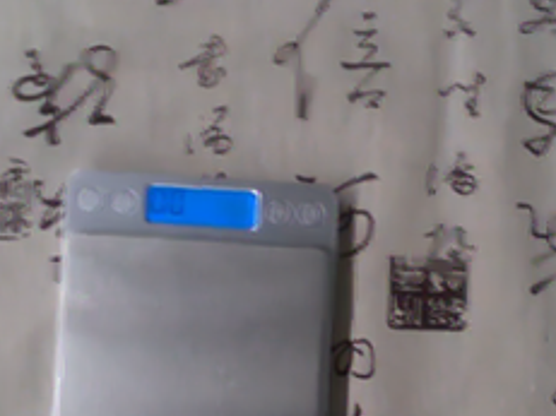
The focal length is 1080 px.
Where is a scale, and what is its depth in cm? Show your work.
Pixel: (198, 258)
Endpoints: (59, 332), (328, 349)
Size in the image = sqrt((328 - 59)**2 + (349 - 332)**2) = 270 px
Real size ~ 10.2 cm
Depth = focal length * real size / size in the image = 1080 * 10.2 / 270 = 40.8 cm
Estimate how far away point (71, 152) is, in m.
0.418
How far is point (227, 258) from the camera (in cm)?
40.9
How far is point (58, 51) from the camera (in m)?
0.419
